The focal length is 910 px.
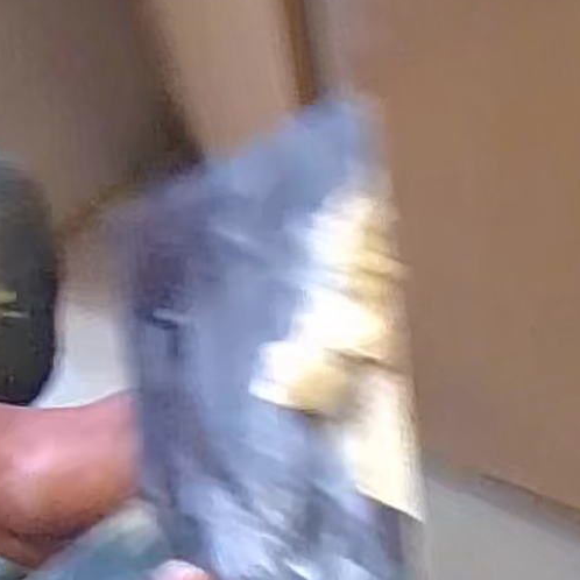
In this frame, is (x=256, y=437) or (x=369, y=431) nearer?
(x=369, y=431)

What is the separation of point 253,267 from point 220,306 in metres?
0.02

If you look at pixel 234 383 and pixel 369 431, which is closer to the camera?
pixel 369 431

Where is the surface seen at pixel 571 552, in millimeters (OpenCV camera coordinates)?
(213, 196, 709)

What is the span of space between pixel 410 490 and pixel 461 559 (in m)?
0.52

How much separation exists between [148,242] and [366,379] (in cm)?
8.7

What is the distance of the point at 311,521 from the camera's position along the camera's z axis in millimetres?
222

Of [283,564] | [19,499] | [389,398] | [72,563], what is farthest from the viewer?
[19,499]

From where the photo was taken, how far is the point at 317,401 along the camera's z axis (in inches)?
8.37

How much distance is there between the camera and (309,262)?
214 millimetres

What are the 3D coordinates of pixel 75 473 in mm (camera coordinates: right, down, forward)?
(-77, 65, 344)

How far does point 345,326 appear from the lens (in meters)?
0.20

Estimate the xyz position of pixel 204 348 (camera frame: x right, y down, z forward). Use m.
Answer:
(-0.023, 0.015, 0.249)

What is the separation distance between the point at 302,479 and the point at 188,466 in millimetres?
45

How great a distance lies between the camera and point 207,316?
0.25 m

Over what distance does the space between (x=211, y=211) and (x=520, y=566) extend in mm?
551

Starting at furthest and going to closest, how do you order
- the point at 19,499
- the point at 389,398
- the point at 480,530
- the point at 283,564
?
the point at 480,530
the point at 19,499
the point at 283,564
the point at 389,398

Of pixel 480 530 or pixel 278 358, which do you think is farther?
pixel 480 530

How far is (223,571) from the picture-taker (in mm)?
248

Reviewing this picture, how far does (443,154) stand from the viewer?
0.39 m

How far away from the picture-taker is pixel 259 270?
0.744 ft

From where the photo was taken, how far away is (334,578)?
0.22 meters
